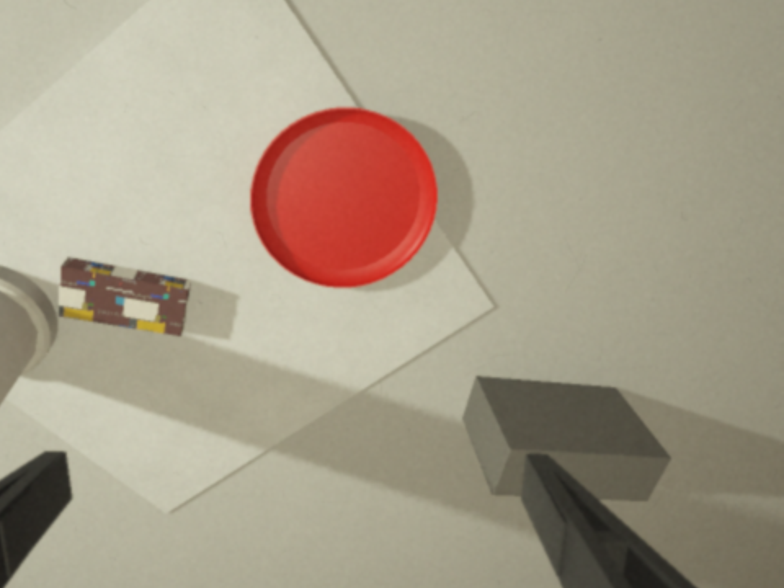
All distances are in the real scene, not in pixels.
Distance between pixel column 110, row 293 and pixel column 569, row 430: 36.5 centimeters
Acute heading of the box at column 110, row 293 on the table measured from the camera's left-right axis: 17 degrees
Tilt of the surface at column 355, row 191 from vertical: 90 degrees
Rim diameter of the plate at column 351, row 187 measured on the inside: 12.9 centimeters
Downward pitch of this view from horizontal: 60 degrees
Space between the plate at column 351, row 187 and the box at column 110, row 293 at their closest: 6.3 centimeters
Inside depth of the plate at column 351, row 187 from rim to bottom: 0.8 centimeters
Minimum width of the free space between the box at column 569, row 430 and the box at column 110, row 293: 24.9 centimeters
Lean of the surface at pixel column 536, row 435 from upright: 0 degrees
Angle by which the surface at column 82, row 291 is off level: 0 degrees
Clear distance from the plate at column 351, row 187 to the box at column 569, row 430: 13.5 centimeters
